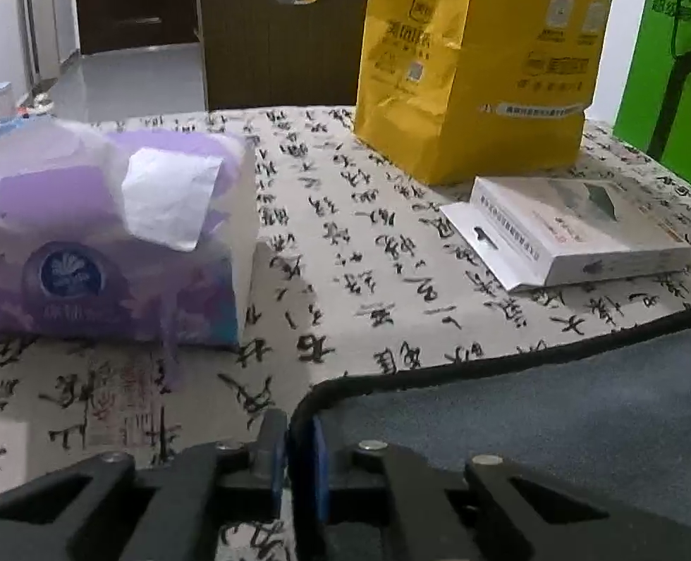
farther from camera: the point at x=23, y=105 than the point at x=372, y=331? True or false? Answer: True
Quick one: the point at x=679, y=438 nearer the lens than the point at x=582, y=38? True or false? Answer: True
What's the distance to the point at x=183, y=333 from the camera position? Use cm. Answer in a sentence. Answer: Looking through the camera, the point at x=183, y=333 is about 21.3 cm away.
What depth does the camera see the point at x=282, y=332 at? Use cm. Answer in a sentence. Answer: Along the camera's viewing axis, the point at x=282, y=332 is 23.6 cm out.
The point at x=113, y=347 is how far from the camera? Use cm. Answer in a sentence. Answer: The image puts the point at x=113, y=347 at a depth of 21.6 cm.
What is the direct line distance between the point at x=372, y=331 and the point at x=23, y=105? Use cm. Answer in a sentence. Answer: The segment joining the point at x=372, y=331 and the point at x=23, y=105 has a length of 321.0 cm.
